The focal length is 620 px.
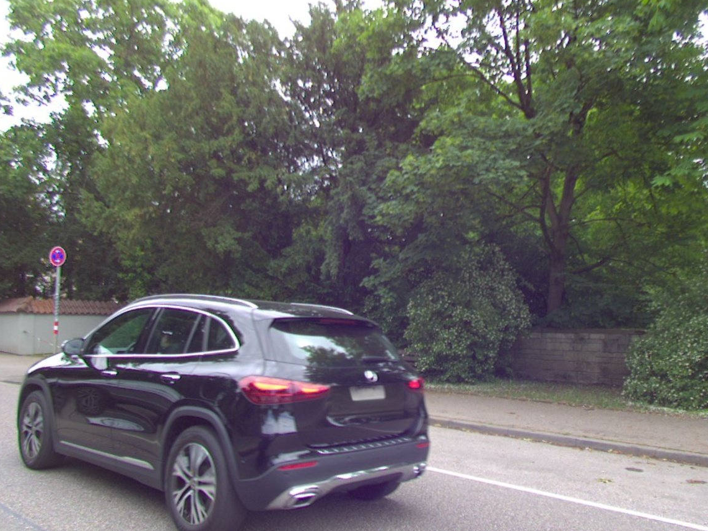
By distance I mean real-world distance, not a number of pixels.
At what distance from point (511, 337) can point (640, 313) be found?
371 centimetres

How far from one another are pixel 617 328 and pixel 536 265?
8.94 feet

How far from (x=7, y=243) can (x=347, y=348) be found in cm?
2362

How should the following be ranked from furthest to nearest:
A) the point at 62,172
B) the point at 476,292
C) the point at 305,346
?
the point at 62,172
the point at 476,292
the point at 305,346

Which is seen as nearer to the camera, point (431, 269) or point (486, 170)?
point (486, 170)

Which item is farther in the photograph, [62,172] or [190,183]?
[62,172]

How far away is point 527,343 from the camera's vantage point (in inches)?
601

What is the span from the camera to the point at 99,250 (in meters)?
26.7

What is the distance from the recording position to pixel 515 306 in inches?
542

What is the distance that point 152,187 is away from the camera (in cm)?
1639

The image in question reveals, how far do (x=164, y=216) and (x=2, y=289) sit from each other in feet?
32.8

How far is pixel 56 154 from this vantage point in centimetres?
2381

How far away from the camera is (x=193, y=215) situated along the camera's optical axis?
57.5ft

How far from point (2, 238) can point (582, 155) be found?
20.0 metres

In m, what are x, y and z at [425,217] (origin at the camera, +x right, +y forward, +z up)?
(1.54, 13.23, 0.99)

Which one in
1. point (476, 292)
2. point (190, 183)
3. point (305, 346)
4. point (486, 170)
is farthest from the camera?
point (190, 183)

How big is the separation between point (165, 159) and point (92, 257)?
41.6 feet

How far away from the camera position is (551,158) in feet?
41.3

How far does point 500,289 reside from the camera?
1421 centimetres

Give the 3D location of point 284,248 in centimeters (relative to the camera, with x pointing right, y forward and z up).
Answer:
(-207, 1881, 49)

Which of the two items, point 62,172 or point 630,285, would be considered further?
point 62,172

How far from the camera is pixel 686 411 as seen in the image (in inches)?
391

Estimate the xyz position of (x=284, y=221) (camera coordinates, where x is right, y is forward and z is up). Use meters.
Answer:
(-2.02, 18.34, 1.25)
